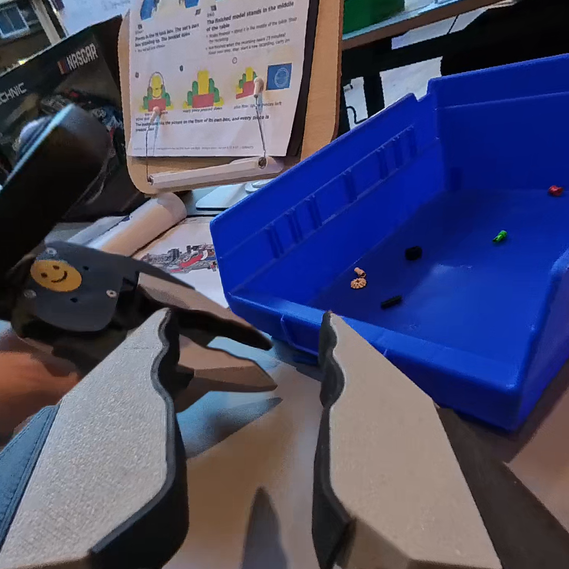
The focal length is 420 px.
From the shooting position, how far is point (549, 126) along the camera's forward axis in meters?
0.392

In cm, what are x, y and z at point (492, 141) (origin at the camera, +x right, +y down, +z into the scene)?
(18.2, -11.8, 42.6)

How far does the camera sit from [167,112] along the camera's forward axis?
1.962 ft

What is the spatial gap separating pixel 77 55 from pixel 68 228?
31.6 centimetres

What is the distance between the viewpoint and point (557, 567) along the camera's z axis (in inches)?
2.33

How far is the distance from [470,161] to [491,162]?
0.019m

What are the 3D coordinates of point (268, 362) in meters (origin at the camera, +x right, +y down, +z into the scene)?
(-0.015, 0.063, 0.312)

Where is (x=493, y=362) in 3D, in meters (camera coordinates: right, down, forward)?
(0.090, 0.037, 0.189)

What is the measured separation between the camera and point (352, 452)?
7.8 cm

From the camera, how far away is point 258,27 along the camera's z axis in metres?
0.513

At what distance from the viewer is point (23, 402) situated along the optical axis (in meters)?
0.235

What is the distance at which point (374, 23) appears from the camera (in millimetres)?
1800

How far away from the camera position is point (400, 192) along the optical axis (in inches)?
16.96

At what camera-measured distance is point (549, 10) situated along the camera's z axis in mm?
1411
